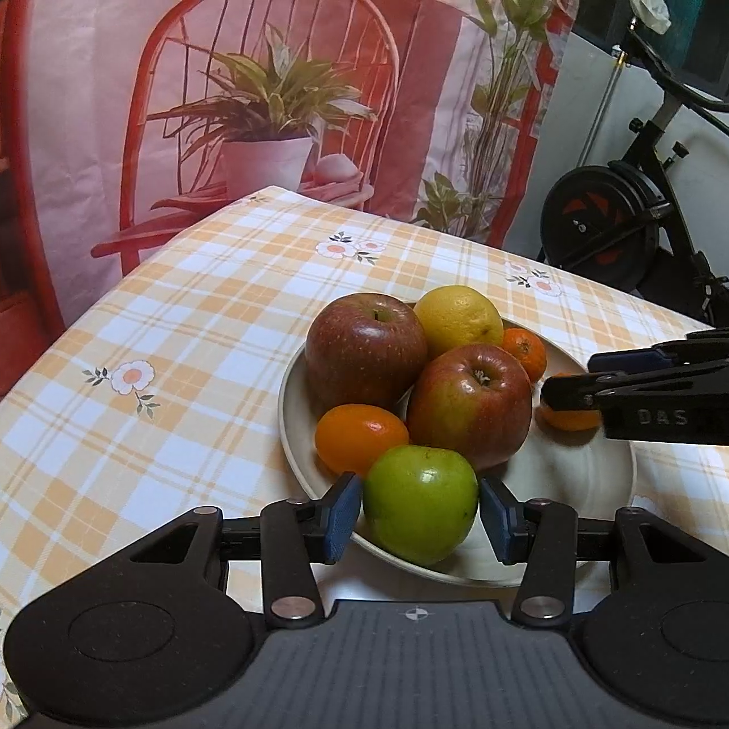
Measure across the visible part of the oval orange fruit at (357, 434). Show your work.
Physical size ≈ 3.9 cm
Edges: (320, 463), (389, 411)
Size in the image = √((389 - 320)² + (463 - 411)²) = 86 px
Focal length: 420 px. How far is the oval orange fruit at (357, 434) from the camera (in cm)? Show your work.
Distance from the camera = focal length × physical size / size in the image = 420 × 3.9 / 86 = 19.0 cm
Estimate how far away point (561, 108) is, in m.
1.268
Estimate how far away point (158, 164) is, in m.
0.388
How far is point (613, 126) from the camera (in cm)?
134.5
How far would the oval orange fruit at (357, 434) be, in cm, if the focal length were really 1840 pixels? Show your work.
Distance from the camera = focal length × physical size / size in the image = 1840 × 3.9 / 86 = 83.4 cm
